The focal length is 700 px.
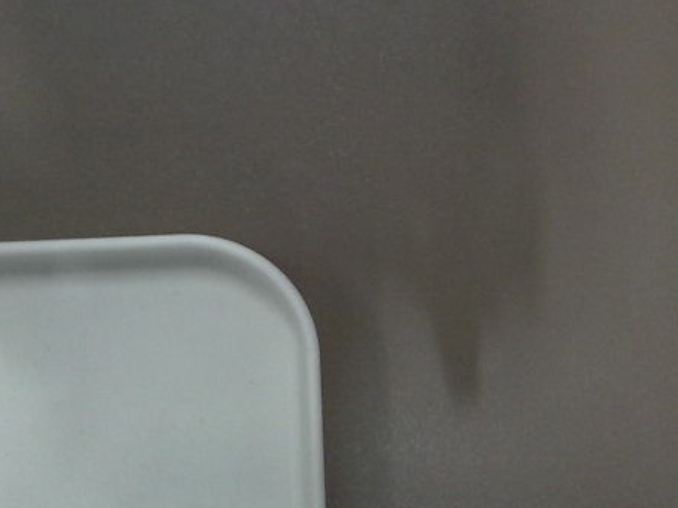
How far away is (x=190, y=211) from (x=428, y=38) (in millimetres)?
81

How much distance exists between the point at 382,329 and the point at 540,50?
0.089 metres

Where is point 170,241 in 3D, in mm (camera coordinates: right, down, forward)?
(-45, -3, 187)

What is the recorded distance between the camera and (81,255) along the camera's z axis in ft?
0.615

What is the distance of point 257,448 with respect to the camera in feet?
0.666

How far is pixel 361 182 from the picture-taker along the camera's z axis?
0.195m

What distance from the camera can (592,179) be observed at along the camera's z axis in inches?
7.81

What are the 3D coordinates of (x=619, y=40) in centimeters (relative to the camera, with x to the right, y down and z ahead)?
(7.7, -5.9, 19.2)

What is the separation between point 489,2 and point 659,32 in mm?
48

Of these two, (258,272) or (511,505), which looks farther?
(511,505)

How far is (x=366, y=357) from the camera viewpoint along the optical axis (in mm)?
204

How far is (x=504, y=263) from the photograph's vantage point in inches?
7.92

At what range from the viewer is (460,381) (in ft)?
0.678

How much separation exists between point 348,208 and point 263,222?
2.4 cm

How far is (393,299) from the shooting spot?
0.202 metres

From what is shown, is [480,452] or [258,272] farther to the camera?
[480,452]

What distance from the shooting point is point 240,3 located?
0.607ft

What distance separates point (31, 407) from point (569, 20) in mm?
184

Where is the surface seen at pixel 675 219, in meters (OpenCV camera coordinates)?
(0.095, -0.010, 0.202)

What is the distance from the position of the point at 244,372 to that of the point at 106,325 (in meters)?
0.041
